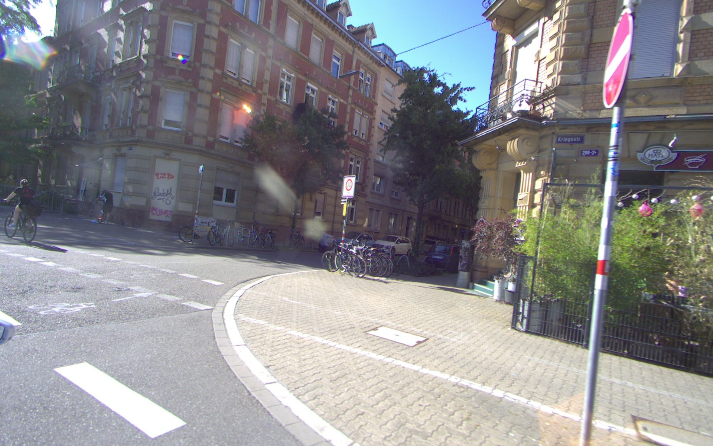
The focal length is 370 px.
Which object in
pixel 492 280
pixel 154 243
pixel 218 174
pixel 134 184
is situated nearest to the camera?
pixel 492 280

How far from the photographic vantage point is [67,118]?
1015 inches

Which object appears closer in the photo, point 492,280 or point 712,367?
point 712,367

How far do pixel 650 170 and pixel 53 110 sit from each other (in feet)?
116

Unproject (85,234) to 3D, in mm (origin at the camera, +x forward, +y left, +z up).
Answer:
(14146, 10541, -51)

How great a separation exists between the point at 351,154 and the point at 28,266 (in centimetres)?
2493

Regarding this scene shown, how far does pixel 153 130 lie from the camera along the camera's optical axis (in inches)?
755

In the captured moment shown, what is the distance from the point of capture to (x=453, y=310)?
7688 mm

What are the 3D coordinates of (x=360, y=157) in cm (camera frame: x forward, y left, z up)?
(3156, -20, 623)

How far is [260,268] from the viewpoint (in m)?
11.4

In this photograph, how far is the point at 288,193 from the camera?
25.2m

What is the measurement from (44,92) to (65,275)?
3107 centimetres

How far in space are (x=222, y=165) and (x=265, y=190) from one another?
11.3 feet

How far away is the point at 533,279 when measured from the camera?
7226mm

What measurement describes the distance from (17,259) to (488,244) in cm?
1177

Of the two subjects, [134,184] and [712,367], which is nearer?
[712,367]

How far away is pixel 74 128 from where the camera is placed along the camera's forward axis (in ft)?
81.3

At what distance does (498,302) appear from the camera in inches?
359

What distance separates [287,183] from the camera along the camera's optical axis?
25090 mm

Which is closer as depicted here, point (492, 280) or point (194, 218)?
point (492, 280)

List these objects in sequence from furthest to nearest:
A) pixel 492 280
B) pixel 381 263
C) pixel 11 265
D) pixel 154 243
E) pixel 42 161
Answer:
pixel 42 161
pixel 154 243
pixel 381 263
pixel 492 280
pixel 11 265

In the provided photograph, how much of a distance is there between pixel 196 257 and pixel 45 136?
25.4 metres

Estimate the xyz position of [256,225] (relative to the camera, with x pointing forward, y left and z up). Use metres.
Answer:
(22.81, 6.36, 0.46)
